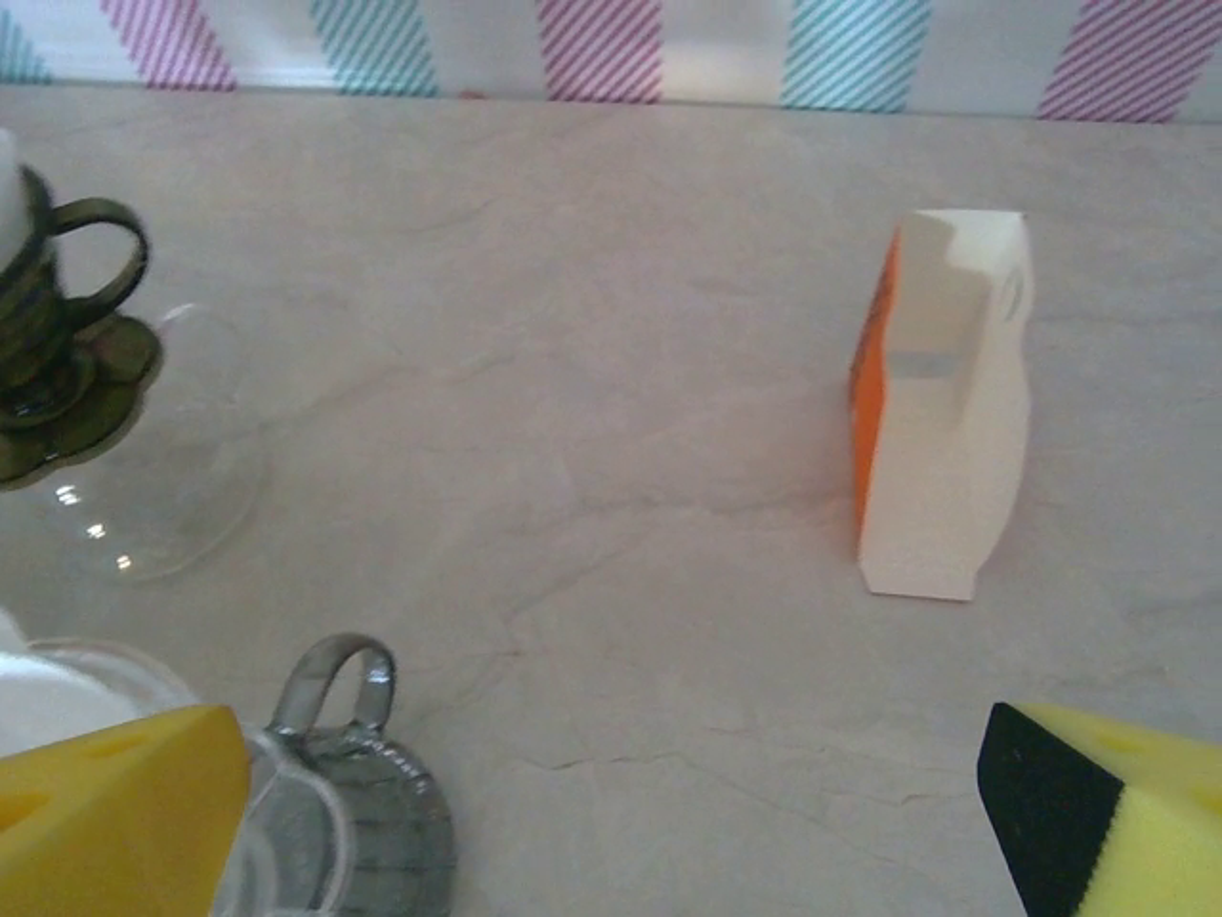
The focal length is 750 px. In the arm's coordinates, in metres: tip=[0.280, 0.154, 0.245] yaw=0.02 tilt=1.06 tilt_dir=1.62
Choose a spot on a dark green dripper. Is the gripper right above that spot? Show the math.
Dark green dripper: at (58, 287)
Spot straight below the gripper: (646, 900)
Gap right in the picture ≈ -0.206 m
Gap up in the picture ≈ 0.184 m
Picture right, in the arm's axes = (cos(yaw), sin(yaw)) = (cos(0.02), sin(0.02)) = (1.000, 0.020)
Picture up, in the arm's axes = (-sin(yaw), cos(yaw)) = (-0.020, 1.000)
Move = gap right × picture right + gap up × picture up = -0.206 × (1.000, 0.020) + 0.184 × (-0.020, 1.000) = (-0.210, 0.180) m
New position = tip + move = (0.280, 0.154) + (-0.210, 0.180) = (0.070, 0.334) m
Length of the move = √((-0.210)² + 0.180²) = 0.277 m
Lined up (within 0.02 m)? 0.277 ≥ 0.02, so no
